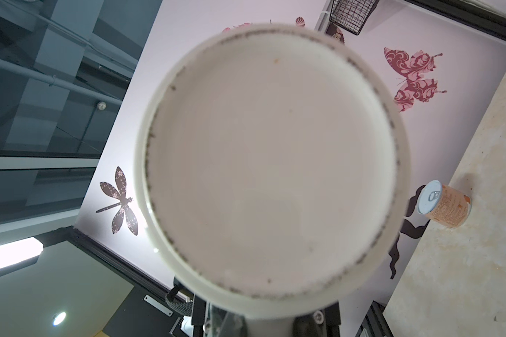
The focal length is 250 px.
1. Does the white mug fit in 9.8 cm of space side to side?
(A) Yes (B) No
(A) Yes
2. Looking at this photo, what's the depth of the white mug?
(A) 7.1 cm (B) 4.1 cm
(A) 7.1 cm
